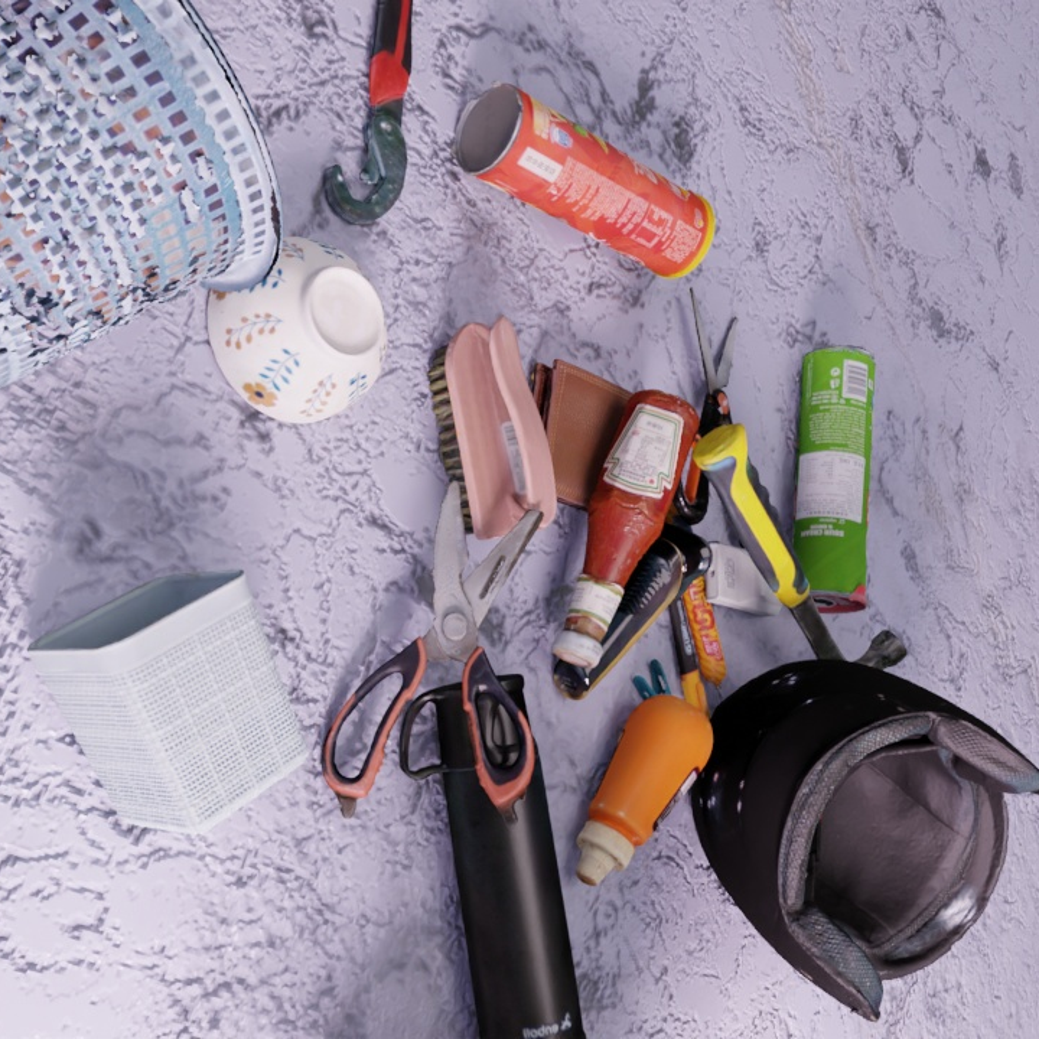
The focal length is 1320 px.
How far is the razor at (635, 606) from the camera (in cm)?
98.9
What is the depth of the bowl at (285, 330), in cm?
79.6
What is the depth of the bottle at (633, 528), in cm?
94.9
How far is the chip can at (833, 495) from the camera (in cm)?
119.3
